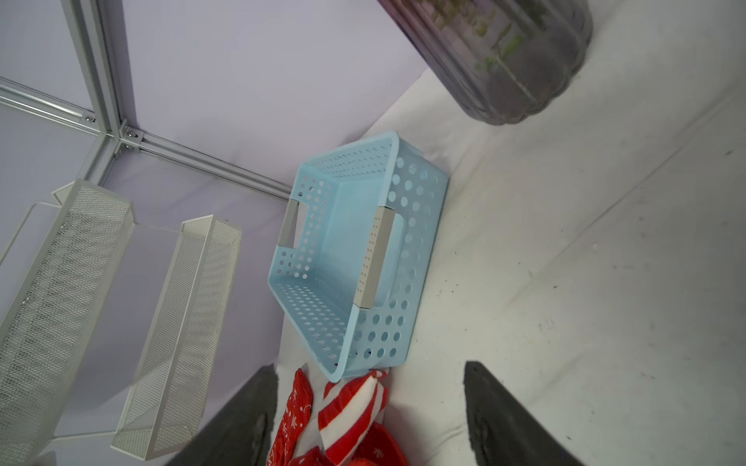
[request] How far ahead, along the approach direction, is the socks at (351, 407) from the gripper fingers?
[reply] Approx. 3.1 inches.
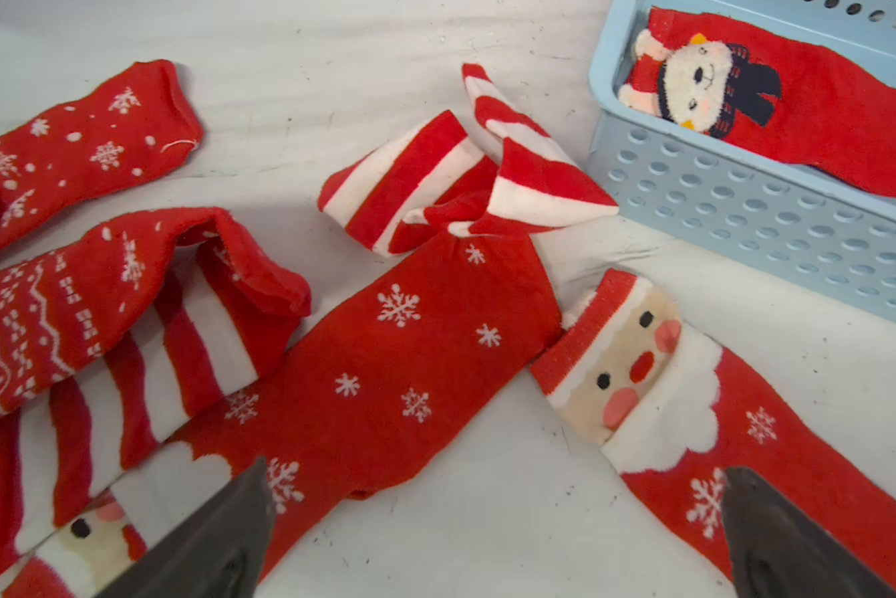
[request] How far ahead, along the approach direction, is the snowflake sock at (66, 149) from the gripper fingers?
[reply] Approx. 6.8 inches.
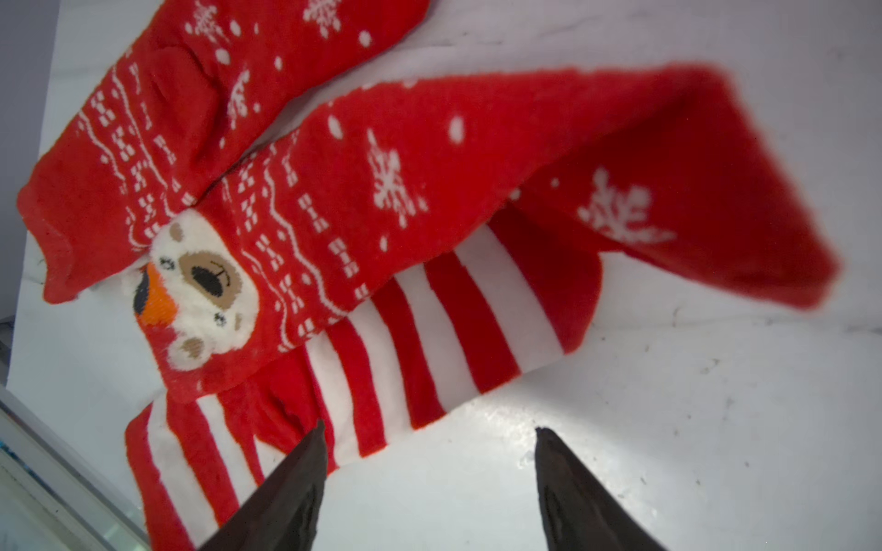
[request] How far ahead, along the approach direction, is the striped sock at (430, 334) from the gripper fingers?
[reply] Approx. 1.1 inches.
